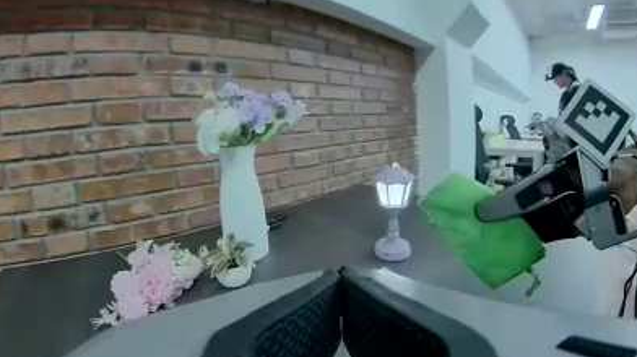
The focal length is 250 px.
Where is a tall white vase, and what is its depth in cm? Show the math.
Pixel: (242, 206)
Endpoints: (219, 207), (262, 200)
Apparent size = √((262 − 219)² + (207 − 200)²) = 44 px
Physical size ≈ 8.7 cm
Depth = focal length × physical size ÷ apparent size = 250 × 8.7 ÷ 44 = 49.4 cm
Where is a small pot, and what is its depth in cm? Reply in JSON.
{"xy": [231, 278], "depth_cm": 36.4}
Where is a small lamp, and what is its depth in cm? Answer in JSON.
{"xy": [394, 184], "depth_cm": 43.2}
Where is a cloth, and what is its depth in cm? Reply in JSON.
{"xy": [502, 250], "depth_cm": 23.1}
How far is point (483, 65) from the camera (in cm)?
179.6
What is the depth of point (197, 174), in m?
0.607
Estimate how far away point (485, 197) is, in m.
0.261
